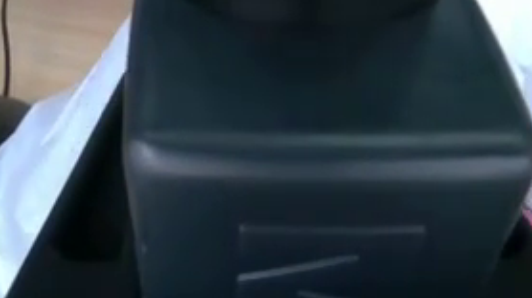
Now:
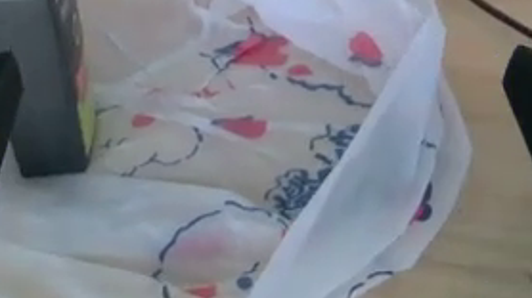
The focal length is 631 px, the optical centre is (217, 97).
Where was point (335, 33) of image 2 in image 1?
out of view
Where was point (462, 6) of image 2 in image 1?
out of view
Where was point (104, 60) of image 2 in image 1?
hidden
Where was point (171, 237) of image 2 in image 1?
out of view
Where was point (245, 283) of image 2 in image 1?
out of view
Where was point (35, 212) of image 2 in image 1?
out of view
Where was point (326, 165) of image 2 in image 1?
out of view
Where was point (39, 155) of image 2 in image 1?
out of view
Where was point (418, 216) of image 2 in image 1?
out of view
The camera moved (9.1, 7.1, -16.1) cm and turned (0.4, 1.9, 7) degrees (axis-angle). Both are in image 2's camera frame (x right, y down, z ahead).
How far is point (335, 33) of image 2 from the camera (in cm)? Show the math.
Same point in image 1: out of view, so can't triangulate
Depth by eye: about 38.8 cm
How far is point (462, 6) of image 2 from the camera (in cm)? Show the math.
Same point in image 1: out of view, so can't triangulate
Depth by eye: about 43.9 cm
